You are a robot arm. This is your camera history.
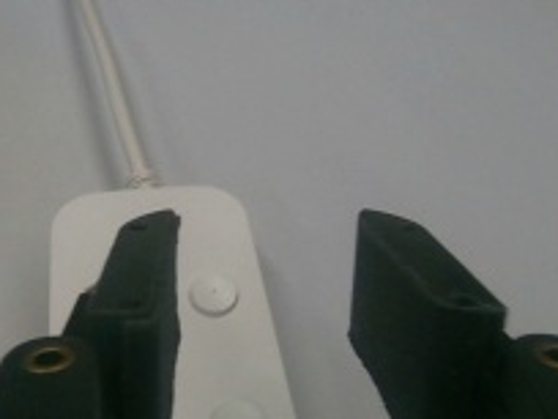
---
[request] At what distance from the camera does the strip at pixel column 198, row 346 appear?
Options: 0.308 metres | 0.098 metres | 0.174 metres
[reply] 0.174 metres
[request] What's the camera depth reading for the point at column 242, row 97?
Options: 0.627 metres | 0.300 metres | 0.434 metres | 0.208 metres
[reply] 0.300 metres
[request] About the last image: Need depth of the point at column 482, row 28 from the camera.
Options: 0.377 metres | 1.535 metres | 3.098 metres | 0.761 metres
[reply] 0.377 metres
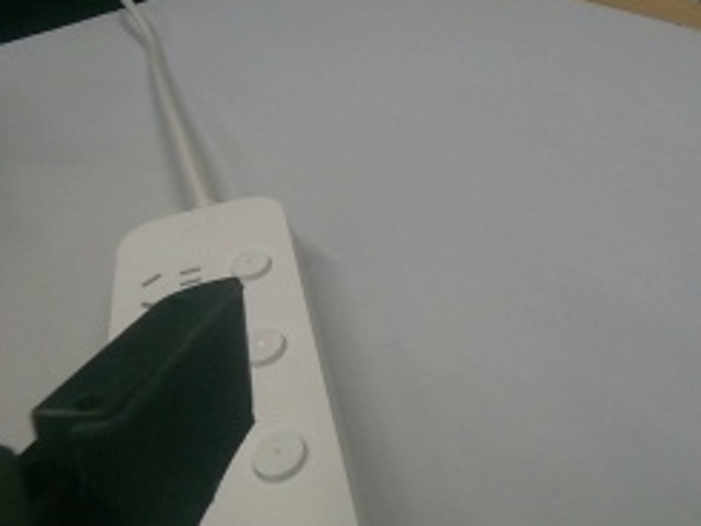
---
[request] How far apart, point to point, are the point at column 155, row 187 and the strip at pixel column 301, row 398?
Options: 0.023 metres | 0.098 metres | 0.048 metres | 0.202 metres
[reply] 0.202 metres
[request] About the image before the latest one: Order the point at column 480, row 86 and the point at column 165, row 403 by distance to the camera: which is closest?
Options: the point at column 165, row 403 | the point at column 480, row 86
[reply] the point at column 165, row 403
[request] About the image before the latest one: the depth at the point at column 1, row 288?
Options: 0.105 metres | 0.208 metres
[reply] 0.208 metres
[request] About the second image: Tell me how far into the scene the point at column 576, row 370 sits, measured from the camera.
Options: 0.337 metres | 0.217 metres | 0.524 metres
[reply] 0.217 metres
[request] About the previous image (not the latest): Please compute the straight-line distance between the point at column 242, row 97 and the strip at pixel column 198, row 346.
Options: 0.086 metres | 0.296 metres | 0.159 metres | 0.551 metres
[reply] 0.159 metres
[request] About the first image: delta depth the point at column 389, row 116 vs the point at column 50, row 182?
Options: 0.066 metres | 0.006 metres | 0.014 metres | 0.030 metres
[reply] 0.066 metres
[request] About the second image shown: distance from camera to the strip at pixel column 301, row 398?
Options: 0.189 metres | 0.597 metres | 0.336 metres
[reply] 0.189 metres
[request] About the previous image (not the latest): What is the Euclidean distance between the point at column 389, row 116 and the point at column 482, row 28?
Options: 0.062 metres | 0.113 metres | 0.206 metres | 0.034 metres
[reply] 0.113 metres
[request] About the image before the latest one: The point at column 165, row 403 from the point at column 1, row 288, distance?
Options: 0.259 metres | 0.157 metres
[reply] 0.157 metres
